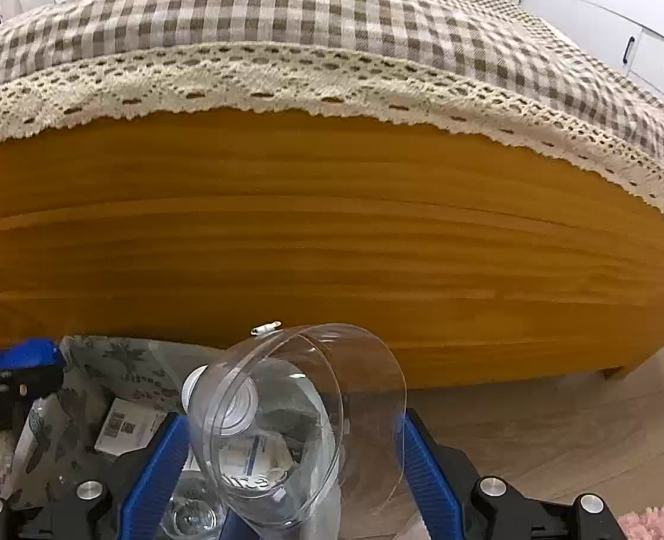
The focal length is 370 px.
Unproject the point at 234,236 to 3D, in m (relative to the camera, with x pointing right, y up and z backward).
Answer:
(-0.060, 0.022, -0.223)

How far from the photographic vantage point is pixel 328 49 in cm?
15.0

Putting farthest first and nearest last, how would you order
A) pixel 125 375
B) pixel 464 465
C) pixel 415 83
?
pixel 125 375 > pixel 415 83 > pixel 464 465

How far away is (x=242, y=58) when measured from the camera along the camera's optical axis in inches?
5.82

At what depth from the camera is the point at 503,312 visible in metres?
0.321

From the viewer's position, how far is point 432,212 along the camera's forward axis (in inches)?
8.78

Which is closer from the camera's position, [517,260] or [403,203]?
[403,203]

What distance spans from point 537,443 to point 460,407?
15.4cm

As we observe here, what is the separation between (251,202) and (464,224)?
136 mm

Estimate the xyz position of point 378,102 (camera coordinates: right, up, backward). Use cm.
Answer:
(2.4, 8.2, -16.5)

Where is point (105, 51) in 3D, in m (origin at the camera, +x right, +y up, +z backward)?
(-0.105, 0.113, -0.132)

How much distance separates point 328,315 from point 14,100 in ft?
0.895

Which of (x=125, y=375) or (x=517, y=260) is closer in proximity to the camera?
(x=517, y=260)

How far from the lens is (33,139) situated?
0.143 metres

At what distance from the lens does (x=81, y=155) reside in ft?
0.525

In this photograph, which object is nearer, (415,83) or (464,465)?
(464,465)

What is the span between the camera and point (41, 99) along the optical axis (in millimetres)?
129

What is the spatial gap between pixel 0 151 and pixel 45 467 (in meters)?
0.276

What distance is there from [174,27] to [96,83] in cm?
4.7

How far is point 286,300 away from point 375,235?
0.089m

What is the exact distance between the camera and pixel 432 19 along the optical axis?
0.519ft

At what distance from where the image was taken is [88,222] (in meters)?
0.195

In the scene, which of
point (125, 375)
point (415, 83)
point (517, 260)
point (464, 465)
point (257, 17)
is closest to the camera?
point (464, 465)
